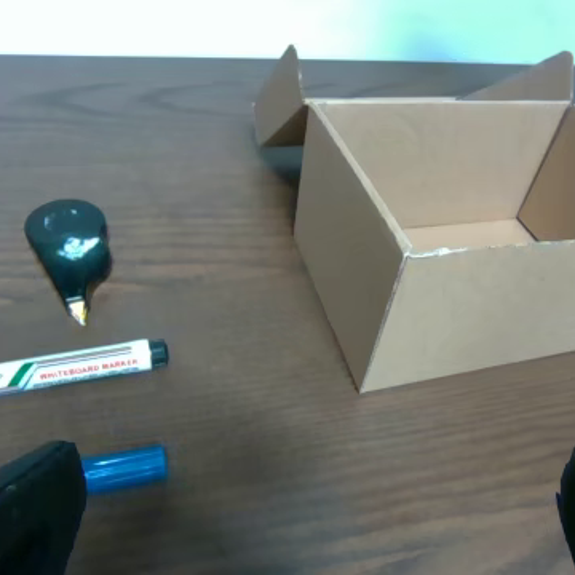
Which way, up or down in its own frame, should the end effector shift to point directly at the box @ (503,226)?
down
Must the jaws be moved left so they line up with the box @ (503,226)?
nope
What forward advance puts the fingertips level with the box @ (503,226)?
319 mm
